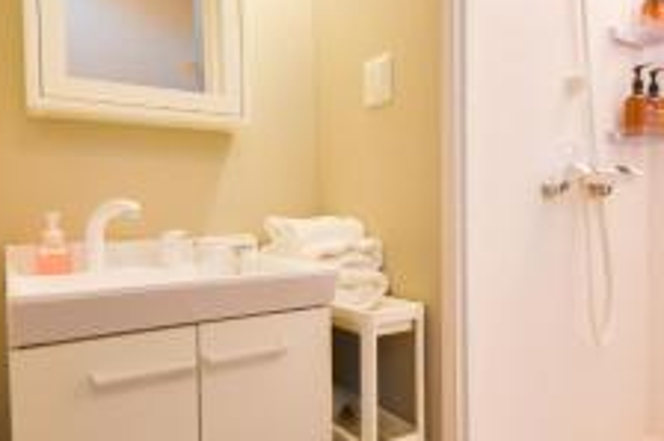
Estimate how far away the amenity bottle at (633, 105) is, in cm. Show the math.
Edges: (634, 66), (634, 137)
True size ≈ 20.9 cm
Size in the image = 137 - 66 = 71 px
Focal length ≈ 490 px
Distance = focal length * true size / size in the image = 490 * 20.9 / 71 = 144.2 cm
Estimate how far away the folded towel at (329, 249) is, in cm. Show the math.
Edges: (270, 216), (379, 301)
True size ≈ 36.7 cm
Size in the image = sqrt((379 - 270)^2 + (301 - 216)^2) = 138 px
Distance = focal length * true size / size in the image = 490 * 36.7 / 138 = 130.3 cm
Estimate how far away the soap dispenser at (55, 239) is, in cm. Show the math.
Edges: (53, 210), (53, 275)
True size ≈ 14.4 cm
Size in the image = 275 - 210 = 65 px
Distance = focal length * true size / size in the image = 490 * 14.4 / 65 = 108.6 cm
